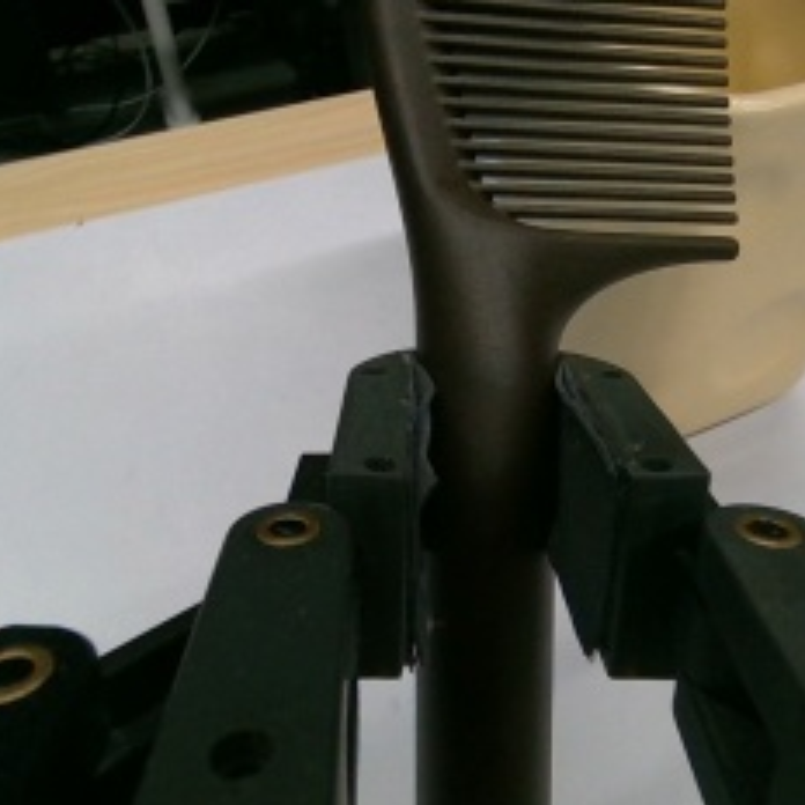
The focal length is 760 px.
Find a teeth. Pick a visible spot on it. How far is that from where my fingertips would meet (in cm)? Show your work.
Where the fingertips would meet: at (501, 429), depth ≈ 11.2 cm
Teeth: at (602, 123), depth ≈ 10.4 cm
Ahead = object depth − fingertip depth = 10.4 − 11.2 = -0.8 cm
Right of the fingertips ≈ 1.3 cm
Down from the fingertips ≈ -4.2 cm
Total distance = √(ahead² + right² + down²) = √((-0.8)² + 1.3² + (-4.2)²) = 4.5 cm
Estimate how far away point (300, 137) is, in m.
0.384
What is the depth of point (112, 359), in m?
0.250
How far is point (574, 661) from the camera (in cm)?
18.4
